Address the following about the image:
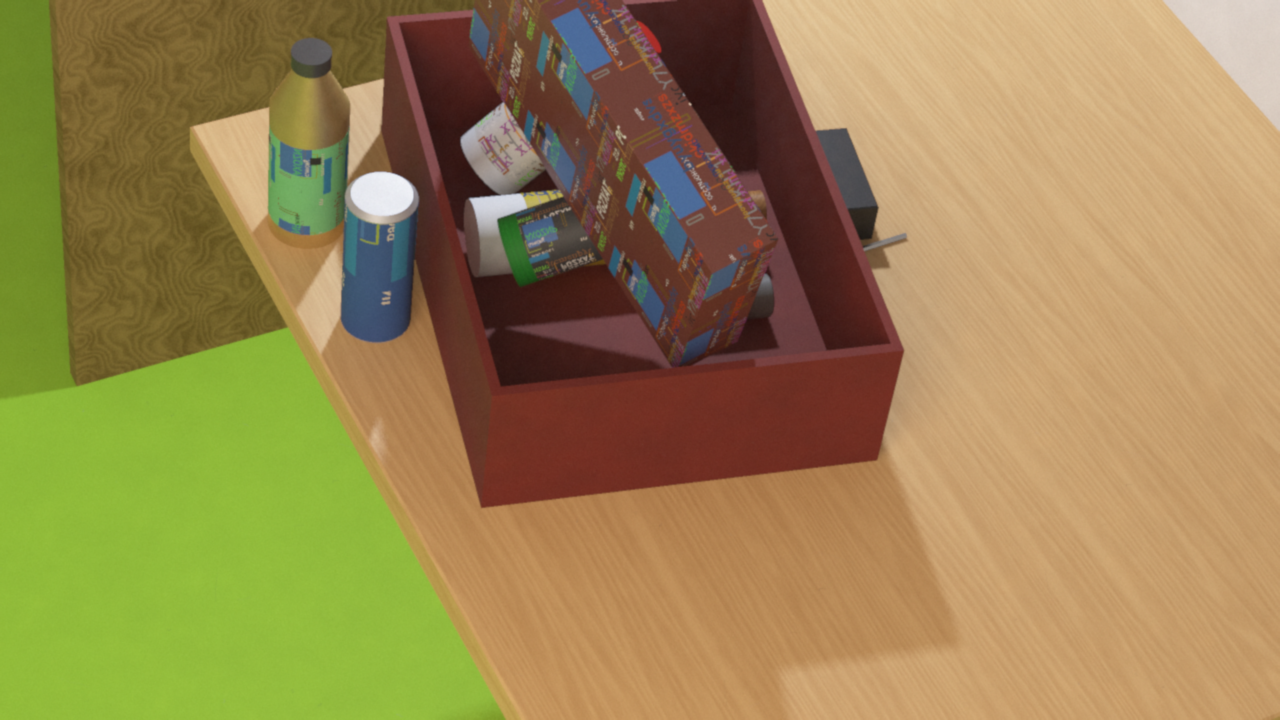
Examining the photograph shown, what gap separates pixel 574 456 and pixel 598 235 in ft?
0.54

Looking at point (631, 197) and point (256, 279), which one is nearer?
point (631, 197)

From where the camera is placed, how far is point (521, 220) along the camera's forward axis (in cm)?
217.8

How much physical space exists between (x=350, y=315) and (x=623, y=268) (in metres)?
0.22

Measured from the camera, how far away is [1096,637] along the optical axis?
2.09 metres

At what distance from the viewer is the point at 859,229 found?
2.33m

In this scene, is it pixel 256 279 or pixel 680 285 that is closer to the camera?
pixel 680 285

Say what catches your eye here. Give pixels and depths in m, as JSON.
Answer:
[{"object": "bottle", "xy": [308, 150], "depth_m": 2.192}, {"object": "can", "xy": [378, 257], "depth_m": 2.135}]

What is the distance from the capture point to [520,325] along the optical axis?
2.23m

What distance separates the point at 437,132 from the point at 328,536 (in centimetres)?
63.9

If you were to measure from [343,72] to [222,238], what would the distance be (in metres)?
0.22

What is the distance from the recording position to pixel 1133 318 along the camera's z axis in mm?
2308

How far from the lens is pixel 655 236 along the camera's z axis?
6.611 feet

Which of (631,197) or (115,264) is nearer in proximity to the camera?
(631,197)

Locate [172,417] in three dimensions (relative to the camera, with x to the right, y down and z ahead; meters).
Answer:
(-0.471, 0.058, 2.963)

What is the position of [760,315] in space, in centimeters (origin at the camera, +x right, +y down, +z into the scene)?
(9.2, -3.4, 224.7)

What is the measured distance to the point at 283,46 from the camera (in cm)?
277.4

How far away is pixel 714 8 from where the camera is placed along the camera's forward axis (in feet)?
7.69
